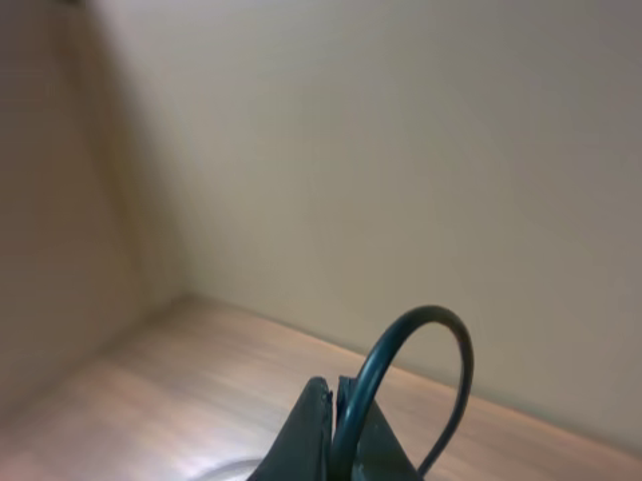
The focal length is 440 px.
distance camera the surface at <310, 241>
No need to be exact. Depth: 85 cm.
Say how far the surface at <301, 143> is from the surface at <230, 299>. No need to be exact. About 49 cm apart.
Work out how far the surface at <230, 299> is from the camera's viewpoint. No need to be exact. Around 108 cm.
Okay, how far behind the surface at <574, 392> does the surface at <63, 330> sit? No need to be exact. That's about 27 cm.
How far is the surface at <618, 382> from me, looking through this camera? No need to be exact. About 64 cm from the camera.
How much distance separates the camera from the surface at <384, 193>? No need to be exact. The camera is 71 cm from the surface at <384, 193>.
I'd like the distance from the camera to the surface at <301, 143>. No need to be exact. It's roughly 75 cm from the lens.
